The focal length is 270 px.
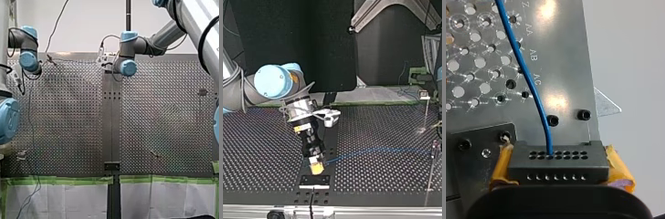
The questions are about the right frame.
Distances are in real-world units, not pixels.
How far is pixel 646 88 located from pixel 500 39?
0.169m

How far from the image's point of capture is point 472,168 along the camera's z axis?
0.211 meters

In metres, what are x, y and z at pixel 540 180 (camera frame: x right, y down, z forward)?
(-0.006, 0.028, 0.106)

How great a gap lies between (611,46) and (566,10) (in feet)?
0.245

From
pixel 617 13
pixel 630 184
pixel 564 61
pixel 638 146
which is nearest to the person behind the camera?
pixel 630 184

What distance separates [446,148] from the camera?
0.210m

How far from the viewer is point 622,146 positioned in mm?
302

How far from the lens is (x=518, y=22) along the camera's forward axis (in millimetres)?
222

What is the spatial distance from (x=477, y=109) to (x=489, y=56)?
0.139 ft

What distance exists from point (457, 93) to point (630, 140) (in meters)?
0.189

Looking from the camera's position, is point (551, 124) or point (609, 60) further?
point (609, 60)

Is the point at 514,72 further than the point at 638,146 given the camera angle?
No

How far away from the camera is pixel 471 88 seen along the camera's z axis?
0.213 meters

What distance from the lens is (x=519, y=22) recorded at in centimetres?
22.2

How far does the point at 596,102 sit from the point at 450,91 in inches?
5.09

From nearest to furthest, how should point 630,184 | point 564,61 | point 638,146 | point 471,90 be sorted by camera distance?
point 630,184
point 471,90
point 564,61
point 638,146

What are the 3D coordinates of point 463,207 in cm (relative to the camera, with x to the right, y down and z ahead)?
(-7.1, 7.6, 21.2)

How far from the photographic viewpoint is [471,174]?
0.694 feet

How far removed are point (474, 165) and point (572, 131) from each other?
0.085m

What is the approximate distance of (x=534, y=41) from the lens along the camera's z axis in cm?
22.6

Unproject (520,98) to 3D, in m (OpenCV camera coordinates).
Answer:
(-0.029, -0.009, 0.225)

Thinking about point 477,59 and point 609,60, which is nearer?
point 477,59

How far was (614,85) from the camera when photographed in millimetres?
292
